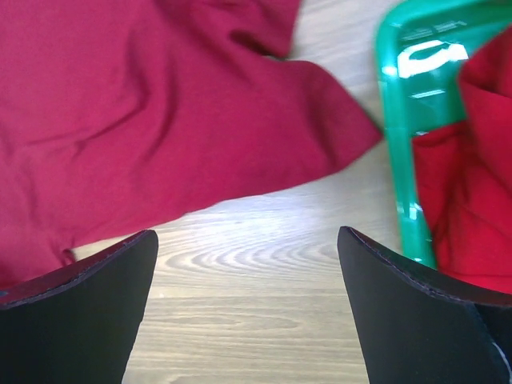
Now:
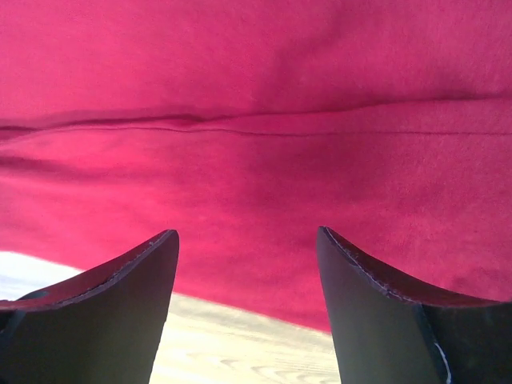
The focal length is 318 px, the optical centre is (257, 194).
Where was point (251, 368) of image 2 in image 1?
[216, 261]
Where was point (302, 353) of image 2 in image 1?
[248, 224]
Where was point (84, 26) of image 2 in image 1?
out of view
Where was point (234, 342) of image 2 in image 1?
[197, 232]
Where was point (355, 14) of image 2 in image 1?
out of view
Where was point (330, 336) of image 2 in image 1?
[262, 196]
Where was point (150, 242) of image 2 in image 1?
on the gripper
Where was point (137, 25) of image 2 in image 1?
out of view
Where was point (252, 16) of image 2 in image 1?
out of view
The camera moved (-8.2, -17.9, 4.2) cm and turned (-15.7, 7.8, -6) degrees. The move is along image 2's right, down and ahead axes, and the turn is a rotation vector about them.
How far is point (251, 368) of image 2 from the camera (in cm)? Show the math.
Same point in image 1: (216, 261)
Lens distortion: small
Corrected for the turn = (216, 261) rotated by (15.7, -7.8, 6) degrees = (170, 167)
Parallax in y = 167 − 368 = -201 px
Pixels from centre = 167 − 194 = -27 px
Depth = (focal length × move down − pixels from centre × move ahead) ÷ parallax = (318 × (-17.9) − (-27) × 4.2) ÷ (-201) = (-5692.2 − (-113.4)) ÷ (-201) = -5578.8 ÷ (-201) = 27.8 cm
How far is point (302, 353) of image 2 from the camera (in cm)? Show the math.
Same point in image 1: (248, 224)
Lens distortion: small
Corrected for the turn = (248, 224) rotated by (15.7, -7.8, 6) degrees = (205, 132)
Parallax in y = 132 − 353 = -221 px
Pixels from centre = 132 − 194 = -62 px
Depth = (focal length × move down − pixels from centre × move ahead) ÷ parallax = (318 × (-17.9) − (-62) × 4.2) ÷ (-221) = (-5692.2 − (-260.4)) ÷ (-221) = -5431.8 ÷ (-221) = 24.6 cm
